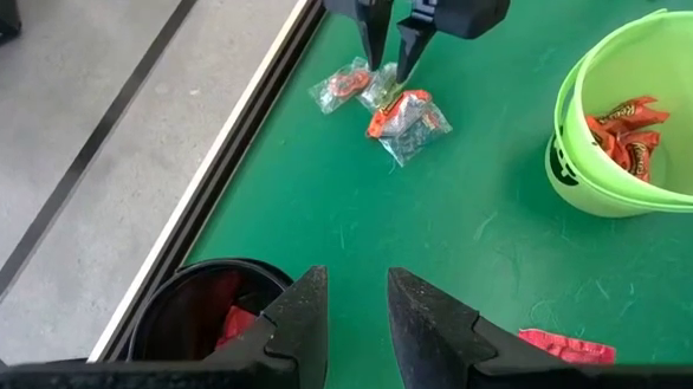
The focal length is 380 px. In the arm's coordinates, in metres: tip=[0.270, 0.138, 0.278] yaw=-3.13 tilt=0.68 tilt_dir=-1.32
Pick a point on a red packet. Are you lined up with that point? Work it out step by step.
Red packet: at (576, 350)
Spot straight below the gripper: (390, 321)
Error right in the picture ≈ 0.161 m
Error up in the picture ≈ -0.027 m
Picture right, in the arm's axes = (cos(yaw), sin(yaw)) = (cos(-3.13), sin(-3.13)) = (-1.000, -0.012)
Picture up, in the arm's axes = (-sin(yaw), cos(yaw)) = (0.012, -1.000)
Move = error right × picture right + error up × picture up = 0.161 × (-1.000, -0.012) + (-0.027) × (0.012, -1.000) = (-0.161, 0.025) m
New position = tip + move = (0.270, 0.138) + (-0.161, 0.025) = (0.109, 0.163) m
Length of the move = √((-0.161)² + 0.025²) = 0.163 m
Lined up (within 0.02 m)? 0.163 ≥ 0.02, so no
